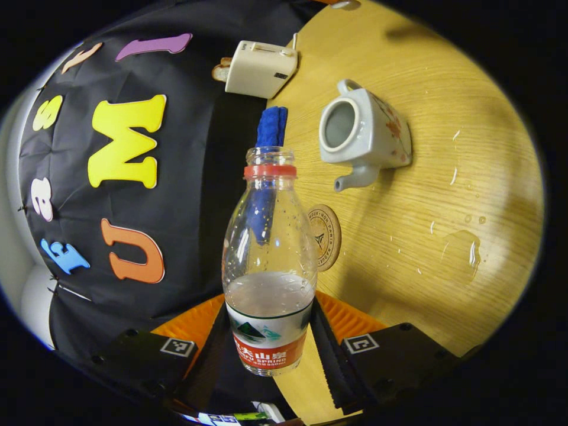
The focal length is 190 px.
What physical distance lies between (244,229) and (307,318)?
0.077 m

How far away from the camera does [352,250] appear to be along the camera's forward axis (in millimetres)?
175

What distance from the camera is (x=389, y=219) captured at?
138 millimetres

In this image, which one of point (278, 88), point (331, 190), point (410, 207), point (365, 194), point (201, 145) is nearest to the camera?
point (410, 207)

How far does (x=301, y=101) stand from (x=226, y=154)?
293 millimetres

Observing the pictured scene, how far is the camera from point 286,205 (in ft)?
0.318

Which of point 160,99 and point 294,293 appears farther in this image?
point 160,99

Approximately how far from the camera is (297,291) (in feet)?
0.313

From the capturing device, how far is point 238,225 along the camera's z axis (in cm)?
9.6

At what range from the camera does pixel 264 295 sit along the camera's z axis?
3.57 inches

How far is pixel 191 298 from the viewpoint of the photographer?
0.617 m

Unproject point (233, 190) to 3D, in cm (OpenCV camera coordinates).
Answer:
(-15.3, -7.9, 55.5)

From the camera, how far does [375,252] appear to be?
148mm

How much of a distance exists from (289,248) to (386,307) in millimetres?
110

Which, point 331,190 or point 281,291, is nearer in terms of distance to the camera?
point 281,291

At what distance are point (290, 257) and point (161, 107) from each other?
617 mm

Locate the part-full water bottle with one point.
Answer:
[270,260]

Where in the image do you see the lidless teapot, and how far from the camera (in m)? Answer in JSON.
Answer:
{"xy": [364, 133], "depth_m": 0.089}

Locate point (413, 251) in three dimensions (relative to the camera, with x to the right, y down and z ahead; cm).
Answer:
(9.5, 3.1, 11.3)
